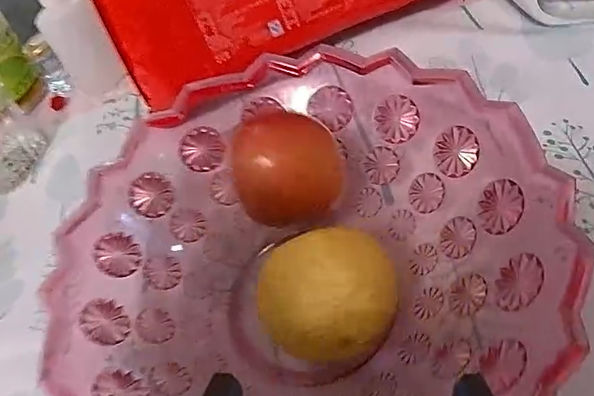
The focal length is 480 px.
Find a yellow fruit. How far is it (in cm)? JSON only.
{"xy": [328, 297], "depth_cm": 20.9}
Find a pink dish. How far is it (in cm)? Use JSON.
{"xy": [508, 207], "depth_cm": 22.8}
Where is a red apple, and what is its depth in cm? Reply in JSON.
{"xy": [289, 178], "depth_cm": 23.8}
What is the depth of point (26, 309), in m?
0.303
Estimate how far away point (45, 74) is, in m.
0.416
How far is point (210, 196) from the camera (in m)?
0.289
